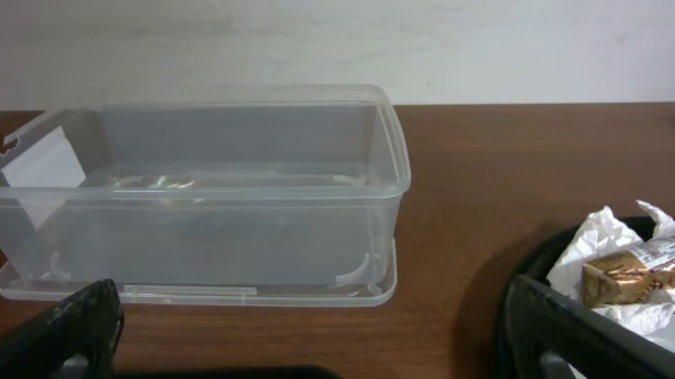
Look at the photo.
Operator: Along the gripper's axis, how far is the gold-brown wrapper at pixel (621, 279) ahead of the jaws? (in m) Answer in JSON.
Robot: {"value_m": 0.134}
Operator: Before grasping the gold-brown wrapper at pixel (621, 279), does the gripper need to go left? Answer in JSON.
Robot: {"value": false}
